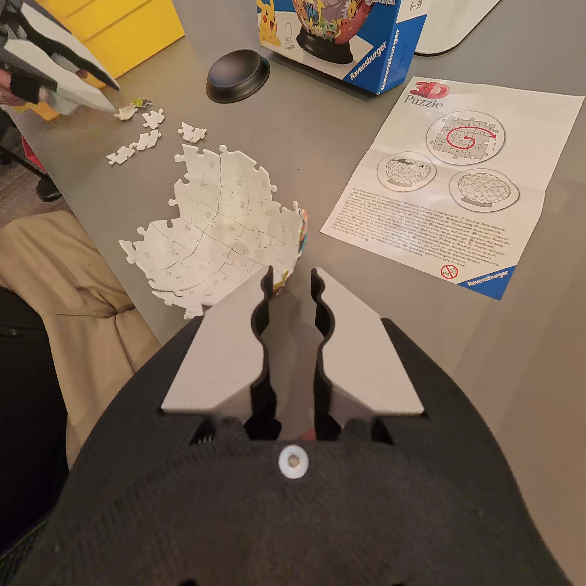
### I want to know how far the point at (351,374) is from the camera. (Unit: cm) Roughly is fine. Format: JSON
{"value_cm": 7}

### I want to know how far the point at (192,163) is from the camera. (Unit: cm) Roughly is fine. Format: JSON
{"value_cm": 20}

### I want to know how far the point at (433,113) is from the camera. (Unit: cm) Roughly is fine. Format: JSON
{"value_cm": 24}

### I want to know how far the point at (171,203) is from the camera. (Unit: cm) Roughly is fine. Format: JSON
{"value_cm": 22}

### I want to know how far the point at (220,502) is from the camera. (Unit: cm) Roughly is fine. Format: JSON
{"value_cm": 4}

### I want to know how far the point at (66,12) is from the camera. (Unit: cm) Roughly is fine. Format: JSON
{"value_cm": 32}

